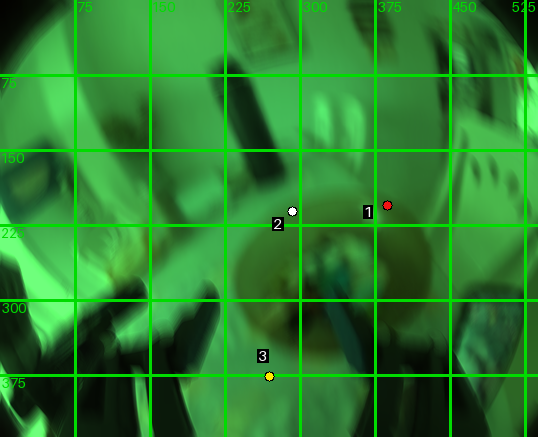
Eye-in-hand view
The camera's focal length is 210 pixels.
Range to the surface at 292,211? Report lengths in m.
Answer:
0.36
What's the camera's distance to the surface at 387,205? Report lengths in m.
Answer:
0.28
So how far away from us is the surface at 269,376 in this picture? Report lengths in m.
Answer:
0.23
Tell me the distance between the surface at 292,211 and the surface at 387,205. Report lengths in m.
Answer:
0.16
